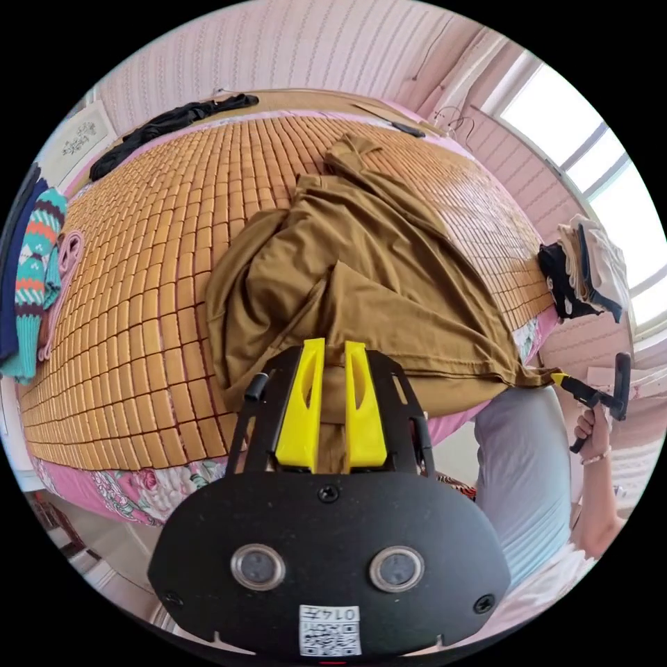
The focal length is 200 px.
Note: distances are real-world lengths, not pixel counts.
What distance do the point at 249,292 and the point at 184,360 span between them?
0.339 feet

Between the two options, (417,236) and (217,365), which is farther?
(417,236)

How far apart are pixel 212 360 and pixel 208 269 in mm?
113

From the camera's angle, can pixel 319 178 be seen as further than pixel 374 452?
Yes

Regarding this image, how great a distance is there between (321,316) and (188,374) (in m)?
0.15

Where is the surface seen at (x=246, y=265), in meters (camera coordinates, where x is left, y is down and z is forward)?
(0.100, -0.083, 0.194)

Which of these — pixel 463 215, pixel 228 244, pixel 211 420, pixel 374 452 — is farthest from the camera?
pixel 463 215

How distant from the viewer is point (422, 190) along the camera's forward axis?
1.134 feet

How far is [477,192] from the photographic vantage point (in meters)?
0.46

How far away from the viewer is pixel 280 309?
0.19 meters

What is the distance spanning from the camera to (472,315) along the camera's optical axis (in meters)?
0.26

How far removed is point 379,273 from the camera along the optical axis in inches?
9.32

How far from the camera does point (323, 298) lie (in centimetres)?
19.6

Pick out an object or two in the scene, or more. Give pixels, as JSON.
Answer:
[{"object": "dark yellow long sleeve", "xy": [360, 278]}, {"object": "black garment", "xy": [167, 121]}]

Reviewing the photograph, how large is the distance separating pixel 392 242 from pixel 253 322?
0.703 feet

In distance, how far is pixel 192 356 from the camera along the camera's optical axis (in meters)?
0.17

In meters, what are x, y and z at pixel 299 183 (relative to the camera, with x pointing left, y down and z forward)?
(0.063, -0.257, 0.257)

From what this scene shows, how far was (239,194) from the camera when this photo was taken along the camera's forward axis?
0.24m
